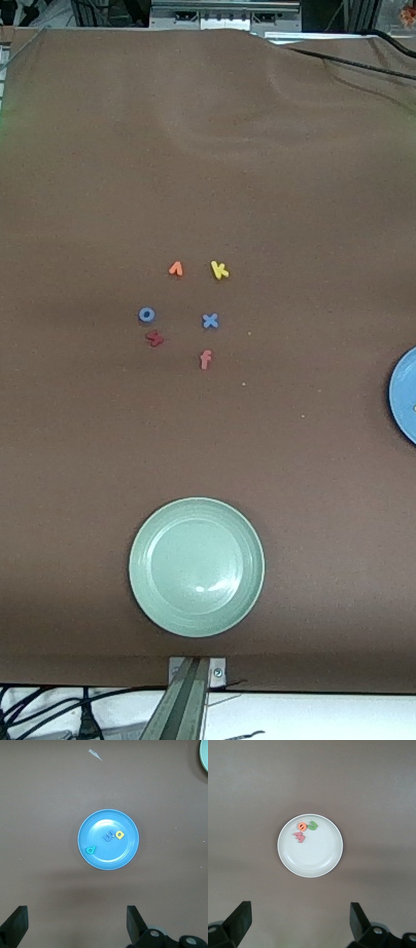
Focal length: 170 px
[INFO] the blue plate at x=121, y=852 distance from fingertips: 16.4 inches.
